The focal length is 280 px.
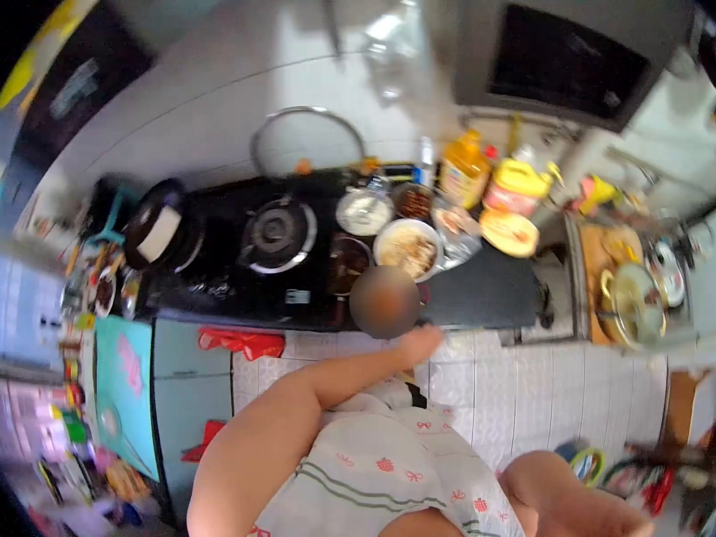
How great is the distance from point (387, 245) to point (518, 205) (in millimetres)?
383

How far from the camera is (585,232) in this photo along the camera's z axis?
0.656 metres

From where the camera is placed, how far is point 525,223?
0.661 metres

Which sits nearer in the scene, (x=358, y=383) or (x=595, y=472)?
(x=358, y=383)

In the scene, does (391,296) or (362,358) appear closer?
(362,358)

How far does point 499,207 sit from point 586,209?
0.360 m

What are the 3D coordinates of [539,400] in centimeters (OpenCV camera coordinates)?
(101.5, 74.6, 117.8)

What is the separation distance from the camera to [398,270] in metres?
0.690

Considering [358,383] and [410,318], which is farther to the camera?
[410,318]

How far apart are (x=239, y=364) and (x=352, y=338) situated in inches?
28.37

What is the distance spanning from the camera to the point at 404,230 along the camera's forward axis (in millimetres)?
737

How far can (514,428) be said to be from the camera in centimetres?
116.7

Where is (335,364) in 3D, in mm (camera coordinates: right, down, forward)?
(-40, 159, 439)

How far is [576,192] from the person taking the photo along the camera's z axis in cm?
67.2

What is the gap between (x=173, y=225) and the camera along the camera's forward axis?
62.3cm

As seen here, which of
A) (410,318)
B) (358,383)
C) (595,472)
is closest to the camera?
(358,383)

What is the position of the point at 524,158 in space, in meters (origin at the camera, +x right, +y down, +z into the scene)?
(0.432, -0.298, 0.588)

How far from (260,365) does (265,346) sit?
355mm

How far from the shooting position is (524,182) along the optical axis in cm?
57.6

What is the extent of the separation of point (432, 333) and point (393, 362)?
124 mm

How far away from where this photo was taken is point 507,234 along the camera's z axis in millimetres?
680

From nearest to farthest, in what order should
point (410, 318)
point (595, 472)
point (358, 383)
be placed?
point (358, 383) < point (410, 318) < point (595, 472)

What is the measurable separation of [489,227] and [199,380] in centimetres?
146.5
